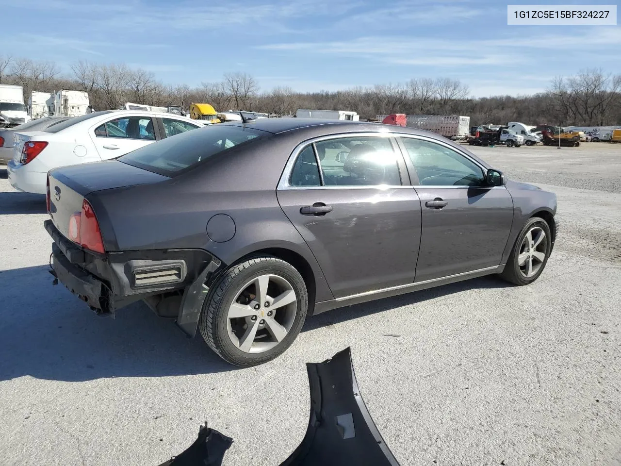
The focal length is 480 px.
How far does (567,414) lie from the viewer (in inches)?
111

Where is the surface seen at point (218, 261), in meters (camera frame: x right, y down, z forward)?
(-0.56, 0.18, 2.95)

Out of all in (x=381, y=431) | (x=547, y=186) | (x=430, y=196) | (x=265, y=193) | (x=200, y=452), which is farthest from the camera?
(x=547, y=186)

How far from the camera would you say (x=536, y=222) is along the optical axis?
4.85m

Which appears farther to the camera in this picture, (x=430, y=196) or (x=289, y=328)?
(x=430, y=196)

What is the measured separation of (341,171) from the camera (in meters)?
3.63

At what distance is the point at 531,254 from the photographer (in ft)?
16.2

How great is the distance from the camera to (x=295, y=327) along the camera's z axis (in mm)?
3367

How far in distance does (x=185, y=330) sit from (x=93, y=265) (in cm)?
67

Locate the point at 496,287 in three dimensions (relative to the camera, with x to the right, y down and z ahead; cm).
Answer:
(191, 56, 496)

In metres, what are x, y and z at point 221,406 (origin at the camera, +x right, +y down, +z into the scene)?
(-0.51, 1.00, 2.79)

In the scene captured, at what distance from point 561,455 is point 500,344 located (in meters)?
1.25

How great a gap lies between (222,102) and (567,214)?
69879 mm

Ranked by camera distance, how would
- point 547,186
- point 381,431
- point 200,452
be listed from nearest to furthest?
point 200,452 < point 381,431 < point 547,186

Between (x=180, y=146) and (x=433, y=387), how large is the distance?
253 centimetres

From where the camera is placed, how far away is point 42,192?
7.19 metres

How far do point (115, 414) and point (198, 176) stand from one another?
1467mm

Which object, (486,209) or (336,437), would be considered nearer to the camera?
(336,437)

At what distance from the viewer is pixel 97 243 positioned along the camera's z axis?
275 centimetres

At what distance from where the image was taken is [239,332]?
320 cm

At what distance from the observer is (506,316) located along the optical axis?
4211 millimetres

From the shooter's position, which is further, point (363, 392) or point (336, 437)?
point (363, 392)

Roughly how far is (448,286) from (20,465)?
394cm
